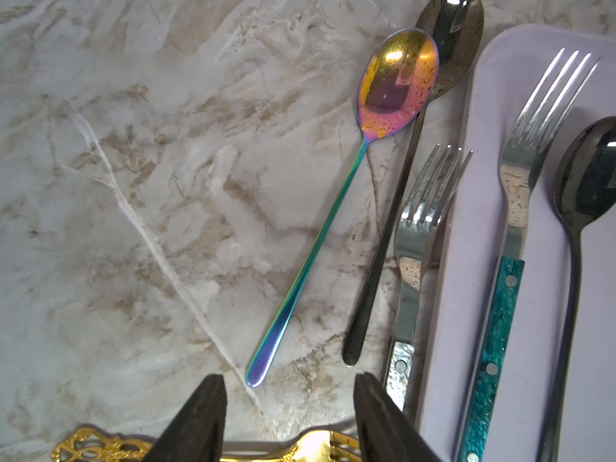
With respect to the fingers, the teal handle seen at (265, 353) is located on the left.
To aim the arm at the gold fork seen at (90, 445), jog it 11.8 centimetres to the left and 8.0 centimetres down.
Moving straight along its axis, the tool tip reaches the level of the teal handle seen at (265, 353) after 4.6 centimetres.
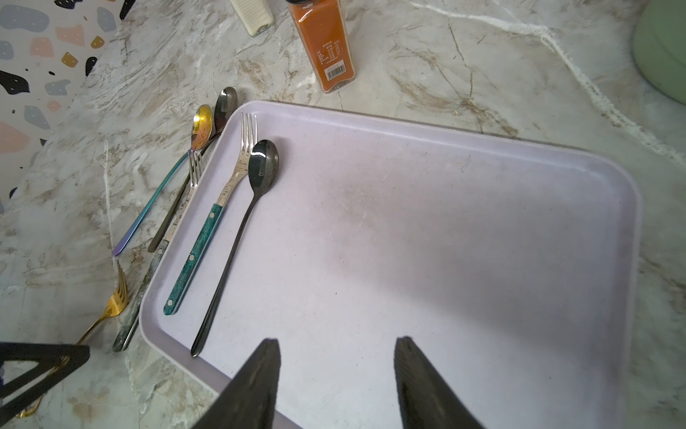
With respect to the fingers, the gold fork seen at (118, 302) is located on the left.
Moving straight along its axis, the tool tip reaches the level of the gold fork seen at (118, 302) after 13.8 centimetres.
